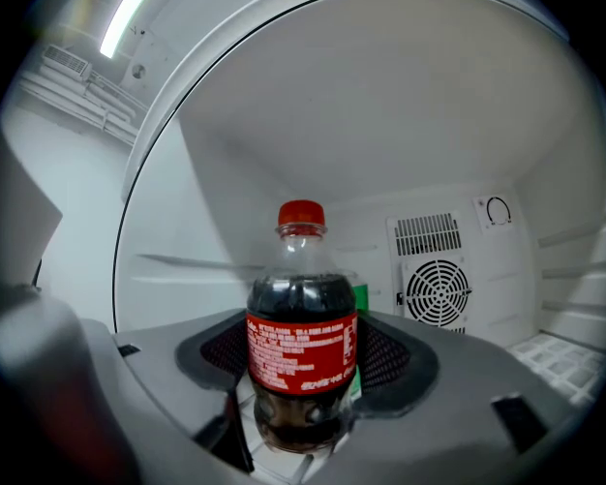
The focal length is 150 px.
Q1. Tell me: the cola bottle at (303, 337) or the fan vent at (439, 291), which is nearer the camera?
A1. cola bottle

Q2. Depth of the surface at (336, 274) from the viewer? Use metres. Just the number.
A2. 0.075

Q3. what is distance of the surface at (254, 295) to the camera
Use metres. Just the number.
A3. 0.068

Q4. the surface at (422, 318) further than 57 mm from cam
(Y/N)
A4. Y

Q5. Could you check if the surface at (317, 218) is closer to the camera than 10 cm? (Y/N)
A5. Y

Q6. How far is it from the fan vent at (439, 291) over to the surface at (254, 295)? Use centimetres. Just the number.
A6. 19.3

